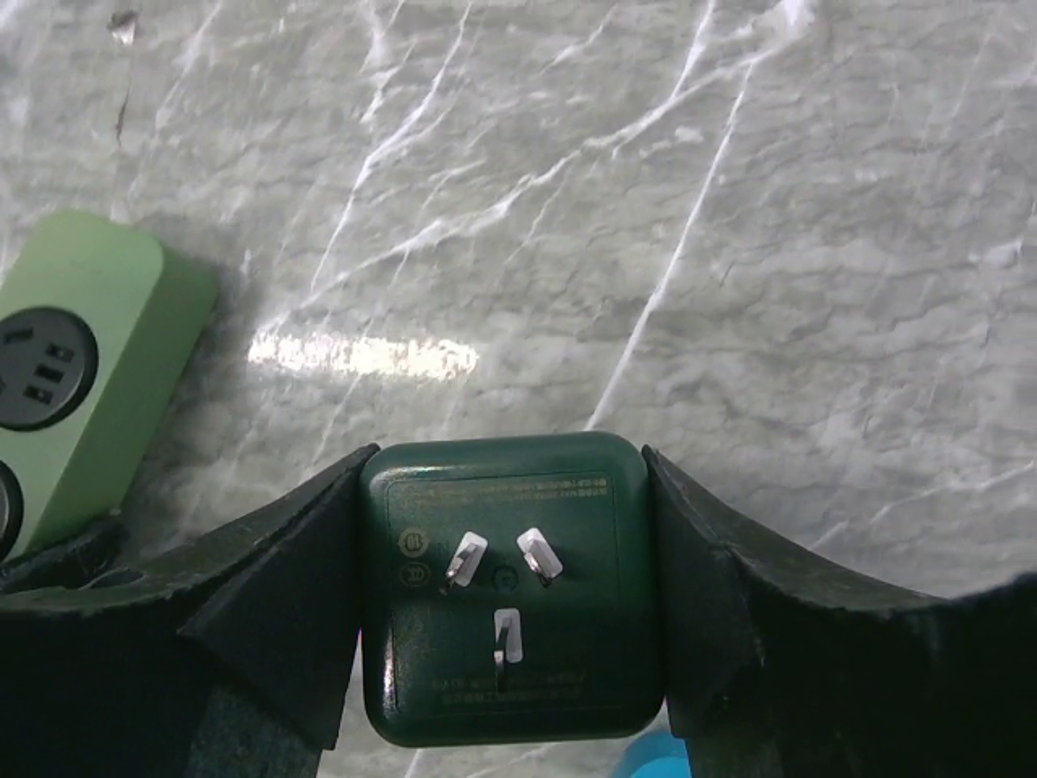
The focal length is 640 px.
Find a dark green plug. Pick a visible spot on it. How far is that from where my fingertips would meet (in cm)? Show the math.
Where the fingertips would meet: at (507, 465), depth ≈ 14.9 cm
Dark green plug: at (535, 683), depth ≈ 11.3 cm
Ahead = object depth − fingertip depth = 11.3 − 14.9 = -3.6 cm
Right of the fingertips ≈ 0.6 cm
Down from the fingertips ≈ 3.5 cm
Straight-line distance = √(ahead² + right² + down²) = √((-3.6)² + 0.6² + 3.5²) = 5.1 cm
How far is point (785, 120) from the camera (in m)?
0.208
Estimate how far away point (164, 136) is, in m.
0.222
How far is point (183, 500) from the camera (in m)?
0.211
